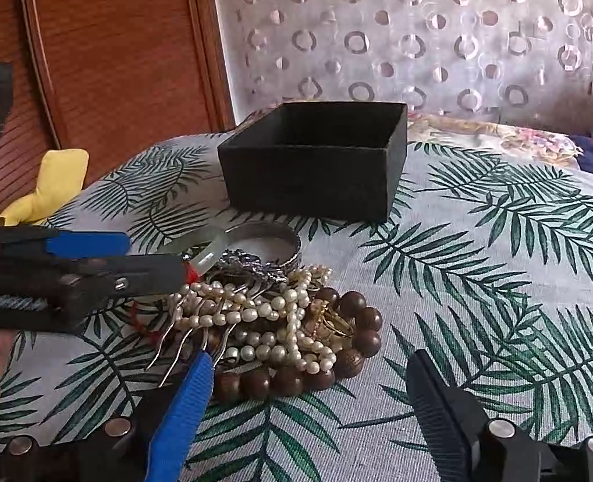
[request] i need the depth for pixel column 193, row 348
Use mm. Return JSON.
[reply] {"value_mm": 168}
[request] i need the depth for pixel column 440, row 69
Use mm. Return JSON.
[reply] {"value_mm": 1784}
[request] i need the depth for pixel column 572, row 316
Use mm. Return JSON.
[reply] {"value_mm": 156}
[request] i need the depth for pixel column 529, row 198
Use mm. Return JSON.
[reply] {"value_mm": 258}
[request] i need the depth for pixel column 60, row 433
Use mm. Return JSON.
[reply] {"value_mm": 138}
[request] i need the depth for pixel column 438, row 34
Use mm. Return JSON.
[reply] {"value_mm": 1663}
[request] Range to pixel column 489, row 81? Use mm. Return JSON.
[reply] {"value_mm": 1694}
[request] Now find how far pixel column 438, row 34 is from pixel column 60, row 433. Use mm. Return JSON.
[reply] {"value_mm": 2187}
